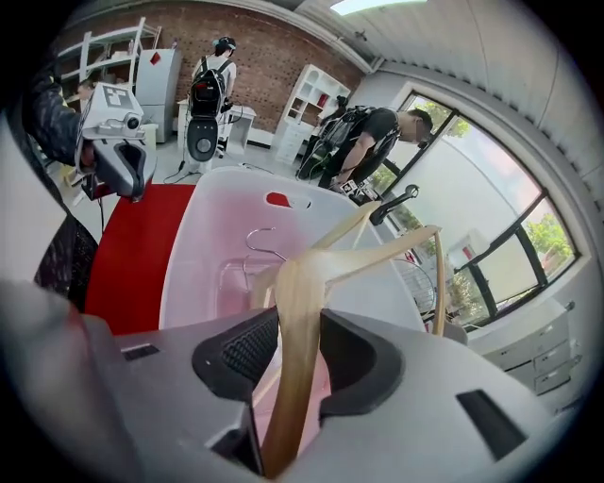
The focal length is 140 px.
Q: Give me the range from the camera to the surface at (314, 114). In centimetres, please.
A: 259.5 centimetres.
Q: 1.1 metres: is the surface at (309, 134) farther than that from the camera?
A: Yes.
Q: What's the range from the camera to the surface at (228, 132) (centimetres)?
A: 183.0 centimetres.
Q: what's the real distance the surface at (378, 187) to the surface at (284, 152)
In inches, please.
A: 80.9 inches.
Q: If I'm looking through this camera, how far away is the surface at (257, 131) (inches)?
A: 103.0 inches.
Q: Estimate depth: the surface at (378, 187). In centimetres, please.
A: 262.1 centimetres.
